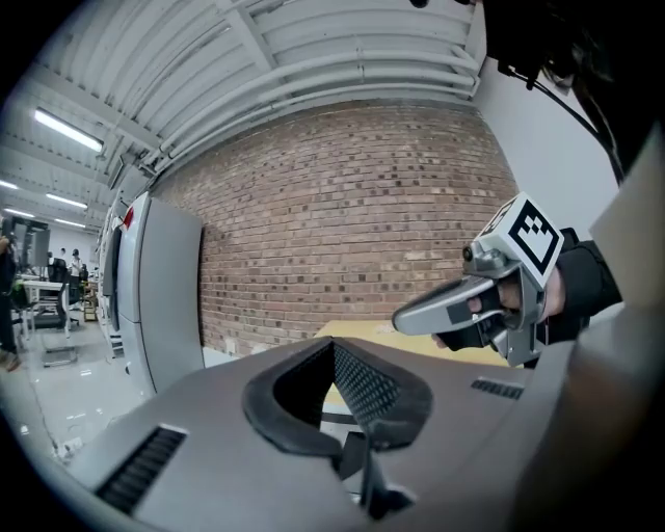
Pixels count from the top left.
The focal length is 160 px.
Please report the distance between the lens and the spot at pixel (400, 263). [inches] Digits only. 34.5
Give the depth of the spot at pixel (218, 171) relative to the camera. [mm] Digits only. 1278
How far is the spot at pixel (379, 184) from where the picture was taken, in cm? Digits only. 94.4
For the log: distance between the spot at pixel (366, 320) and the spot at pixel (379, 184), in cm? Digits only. 86.3
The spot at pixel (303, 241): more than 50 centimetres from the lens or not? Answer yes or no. yes
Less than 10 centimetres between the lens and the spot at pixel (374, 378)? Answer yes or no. yes
